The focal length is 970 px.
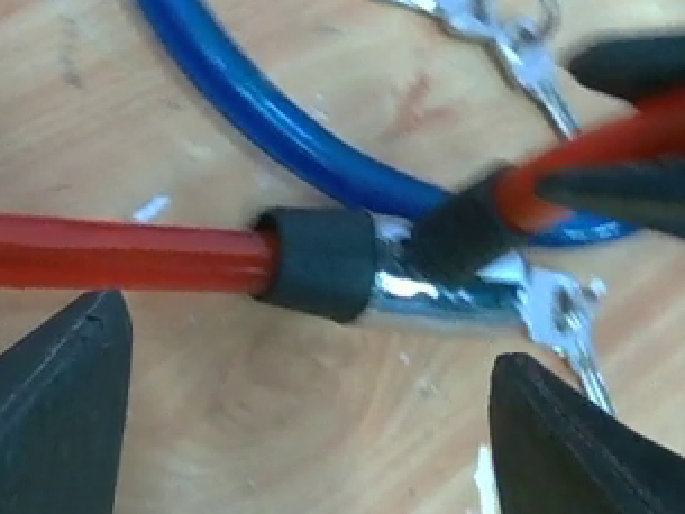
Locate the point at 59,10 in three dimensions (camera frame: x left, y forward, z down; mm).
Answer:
(58, 196, -51)

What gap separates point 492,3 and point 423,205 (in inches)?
2.71

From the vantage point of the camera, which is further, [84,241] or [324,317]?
[324,317]

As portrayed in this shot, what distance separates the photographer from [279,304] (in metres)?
0.199

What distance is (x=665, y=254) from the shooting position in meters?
0.279

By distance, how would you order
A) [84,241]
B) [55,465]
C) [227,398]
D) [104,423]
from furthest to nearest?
1. [227,398]
2. [84,241]
3. [104,423]
4. [55,465]

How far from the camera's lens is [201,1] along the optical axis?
204 millimetres

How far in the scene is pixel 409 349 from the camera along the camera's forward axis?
227 millimetres

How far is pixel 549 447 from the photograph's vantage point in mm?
110

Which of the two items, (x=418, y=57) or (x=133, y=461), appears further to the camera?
(x=418, y=57)

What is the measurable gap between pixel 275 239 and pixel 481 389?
72 millimetres

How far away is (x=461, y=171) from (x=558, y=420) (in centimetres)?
14.0

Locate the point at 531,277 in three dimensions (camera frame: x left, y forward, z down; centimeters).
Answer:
(-4.7, 24.7, 0.5)

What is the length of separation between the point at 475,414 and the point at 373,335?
0.109 feet

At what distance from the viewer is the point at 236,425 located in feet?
0.658

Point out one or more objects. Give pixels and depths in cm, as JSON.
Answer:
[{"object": "small silver key", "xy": [564, 331], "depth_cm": 25.2}]

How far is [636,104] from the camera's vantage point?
141 mm

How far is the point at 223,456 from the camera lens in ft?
0.649
